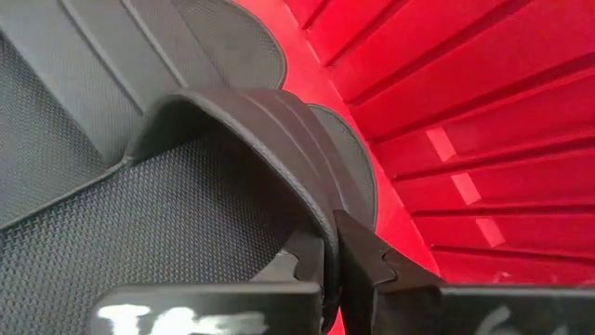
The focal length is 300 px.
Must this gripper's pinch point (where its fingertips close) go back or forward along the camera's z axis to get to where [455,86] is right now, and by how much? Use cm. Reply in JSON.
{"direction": "forward", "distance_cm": 4.4}

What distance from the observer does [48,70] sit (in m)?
0.110

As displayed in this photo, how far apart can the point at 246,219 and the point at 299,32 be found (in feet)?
0.493

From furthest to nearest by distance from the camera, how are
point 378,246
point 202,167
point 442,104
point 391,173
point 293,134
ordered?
point 391,173 > point 442,104 > point 202,167 > point 293,134 > point 378,246

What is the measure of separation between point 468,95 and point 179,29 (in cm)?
14.5

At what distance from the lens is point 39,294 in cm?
9.6

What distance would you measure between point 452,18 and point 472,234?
0.432 feet

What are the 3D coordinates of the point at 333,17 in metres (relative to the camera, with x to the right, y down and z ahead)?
(0.021, -0.095, 0.190)

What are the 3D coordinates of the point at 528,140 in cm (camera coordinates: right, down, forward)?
(10.7, -1.3, 14.0)

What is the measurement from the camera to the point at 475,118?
15.4 cm

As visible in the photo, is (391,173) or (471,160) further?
(391,173)

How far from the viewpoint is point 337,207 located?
0.359ft

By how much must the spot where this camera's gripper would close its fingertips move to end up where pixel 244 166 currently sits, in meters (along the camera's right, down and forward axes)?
(-0.035, -0.020, 0.027)

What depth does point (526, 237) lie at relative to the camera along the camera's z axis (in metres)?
0.167

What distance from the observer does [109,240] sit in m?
0.108

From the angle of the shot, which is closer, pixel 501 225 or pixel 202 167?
pixel 202 167

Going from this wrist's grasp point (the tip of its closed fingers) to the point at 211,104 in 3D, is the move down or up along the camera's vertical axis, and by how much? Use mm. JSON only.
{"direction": "up", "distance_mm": 38}

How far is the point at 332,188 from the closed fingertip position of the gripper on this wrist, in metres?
0.012

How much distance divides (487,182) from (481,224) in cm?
3.3

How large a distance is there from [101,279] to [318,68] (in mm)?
179

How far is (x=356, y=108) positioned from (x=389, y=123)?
0.027 m

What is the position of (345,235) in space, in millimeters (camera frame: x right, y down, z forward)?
(13, 19, 83)

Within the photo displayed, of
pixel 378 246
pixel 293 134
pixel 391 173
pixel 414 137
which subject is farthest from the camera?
pixel 391 173

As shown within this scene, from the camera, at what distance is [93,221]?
108 millimetres

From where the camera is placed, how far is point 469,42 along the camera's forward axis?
0.450ft

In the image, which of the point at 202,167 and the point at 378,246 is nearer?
the point at 378,246

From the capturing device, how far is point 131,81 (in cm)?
12.2
